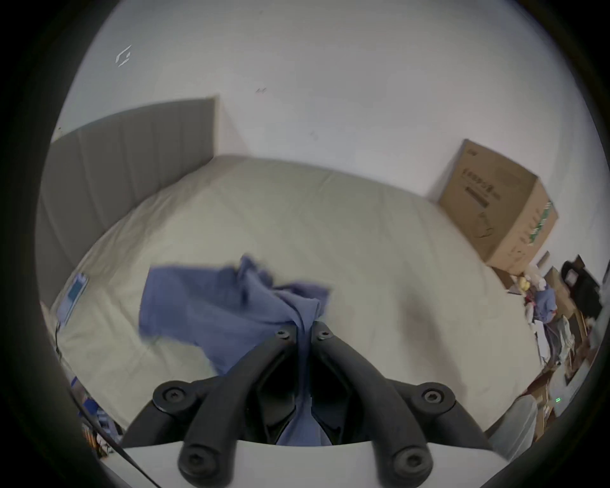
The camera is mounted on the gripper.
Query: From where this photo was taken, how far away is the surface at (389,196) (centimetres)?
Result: 81.2 centimetres
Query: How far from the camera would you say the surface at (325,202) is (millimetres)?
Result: 629 millimetres
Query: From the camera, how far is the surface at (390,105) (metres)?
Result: 0.701 metres
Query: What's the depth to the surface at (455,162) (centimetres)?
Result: 81.9 centimetres
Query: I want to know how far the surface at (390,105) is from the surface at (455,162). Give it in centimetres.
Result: 57.7 centimetres
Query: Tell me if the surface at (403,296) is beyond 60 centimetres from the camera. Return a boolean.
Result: false
